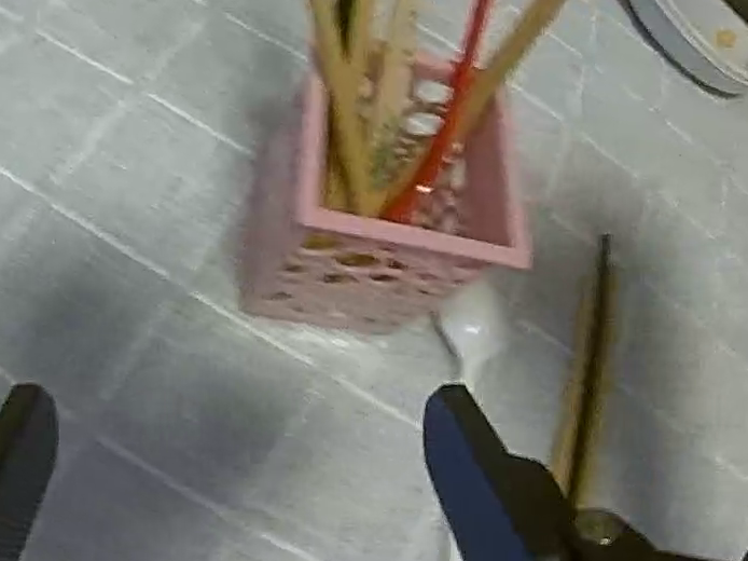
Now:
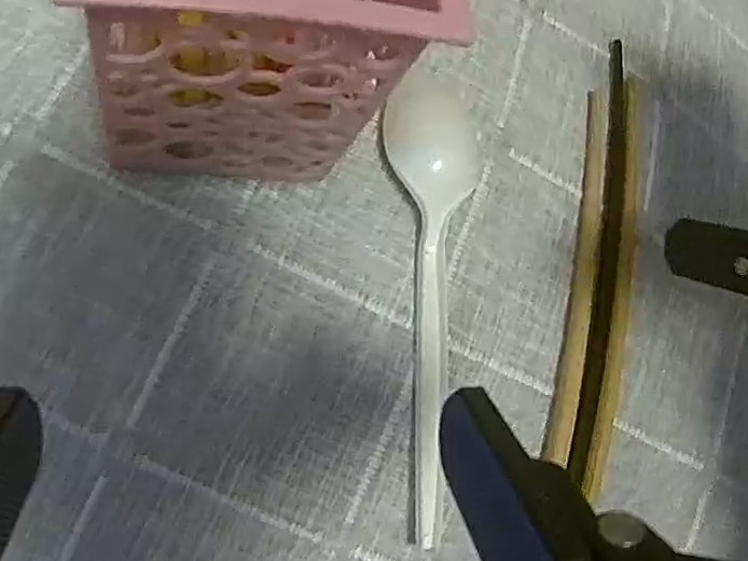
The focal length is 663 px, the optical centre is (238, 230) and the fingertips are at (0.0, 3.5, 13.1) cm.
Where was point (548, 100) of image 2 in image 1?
[550, 283]
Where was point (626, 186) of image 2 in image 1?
[605, 349]
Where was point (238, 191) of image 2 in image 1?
[331, 338]
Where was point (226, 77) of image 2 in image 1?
[367, 269]
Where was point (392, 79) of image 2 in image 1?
[467, 280]
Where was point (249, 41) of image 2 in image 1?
[393, 254]
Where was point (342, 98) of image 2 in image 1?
[431, 288]
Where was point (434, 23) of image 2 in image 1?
[508, 254]
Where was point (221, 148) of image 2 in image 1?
[333, 309]
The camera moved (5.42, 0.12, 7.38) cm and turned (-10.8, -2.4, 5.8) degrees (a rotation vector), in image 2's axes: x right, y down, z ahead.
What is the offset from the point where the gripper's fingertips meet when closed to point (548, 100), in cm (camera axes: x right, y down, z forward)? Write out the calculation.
In image 1: (550, 283)
Lens distortion: too large to triangulate
Depth by eye ≈ 23.3 cm
Right of the camera ≈ 12.0 cm
Down from the camera ≈ -5.0 cm
From the fingertips = (right, down, depth) − fingertips = (12.0, -5.0, 23.3) − (0.0, 3.5, 13.1) = (12.0, -8.5, 10.2) cm
Between the fingers? no
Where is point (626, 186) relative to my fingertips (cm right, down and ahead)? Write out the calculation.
In image 1: (605, 349)
Lens distortion: too large to triangulate
Depth by eye ≈ 22.2 cm
Right of the camera ≈ 14.9 cm
Down from the camera ≈ -1.7 cm
From the fingertips = (right, down, depth) − fingertips = (14.9, -1.7, 22.2) − (0.0, 3.5, 13.1) = (14.9, -5.2, 9.1) cm
Between the fingers? no
